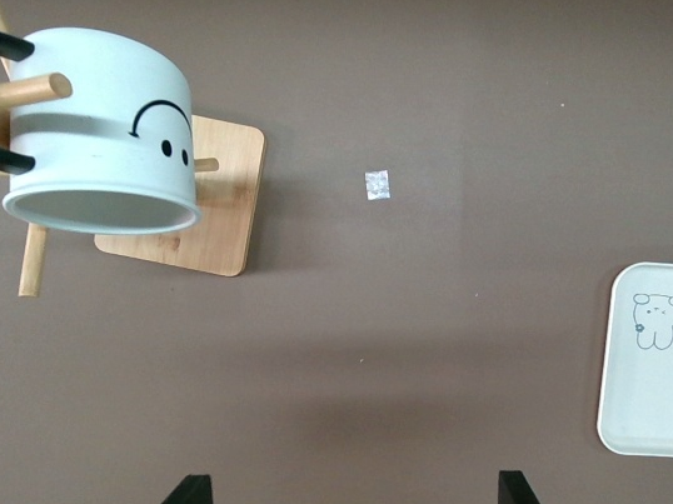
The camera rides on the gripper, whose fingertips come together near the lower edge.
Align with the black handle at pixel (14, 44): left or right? Left
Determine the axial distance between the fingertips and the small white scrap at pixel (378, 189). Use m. 0.372 meters
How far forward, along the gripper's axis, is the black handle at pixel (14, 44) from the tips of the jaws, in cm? 7.8 centimeters
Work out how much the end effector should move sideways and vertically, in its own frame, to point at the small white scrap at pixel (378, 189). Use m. Left 0.002 meters, up 0.150 meters
